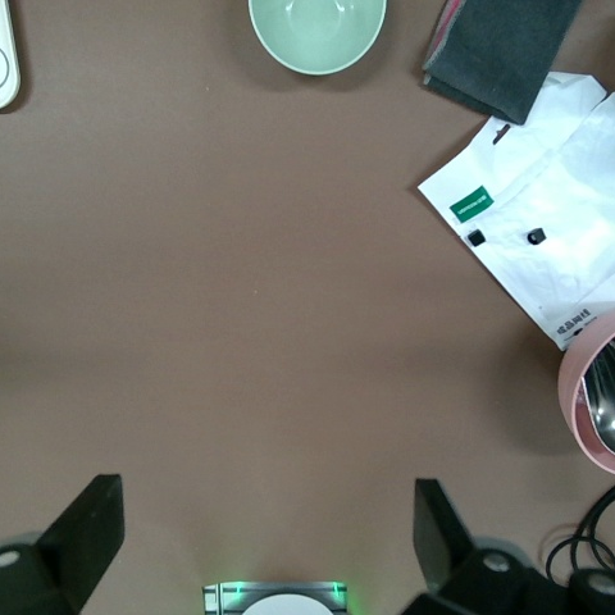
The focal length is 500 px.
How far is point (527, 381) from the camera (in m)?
0.596
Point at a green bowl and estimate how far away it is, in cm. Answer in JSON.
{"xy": [315, 37], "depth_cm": 47.1}
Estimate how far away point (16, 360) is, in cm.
56.9
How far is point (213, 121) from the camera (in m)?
0.500
